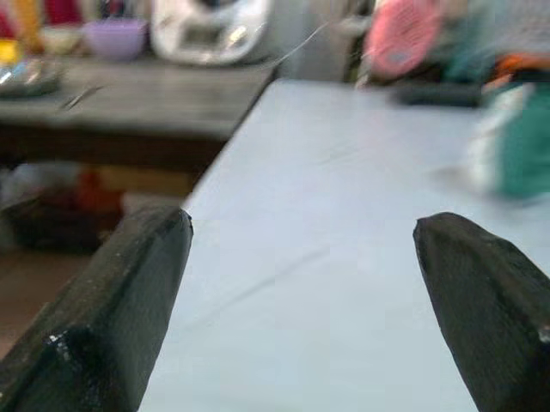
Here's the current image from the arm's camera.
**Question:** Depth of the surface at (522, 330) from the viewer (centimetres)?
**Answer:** 6.0 cm

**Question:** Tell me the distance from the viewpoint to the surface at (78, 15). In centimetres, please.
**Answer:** 104.2 cm

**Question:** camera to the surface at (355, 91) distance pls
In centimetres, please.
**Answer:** 72.8 cm

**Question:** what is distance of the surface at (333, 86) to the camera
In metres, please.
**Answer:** 0.758 m

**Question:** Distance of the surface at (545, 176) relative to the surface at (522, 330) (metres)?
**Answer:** 0.309 m

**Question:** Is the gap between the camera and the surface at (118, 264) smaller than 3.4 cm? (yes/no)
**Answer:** no

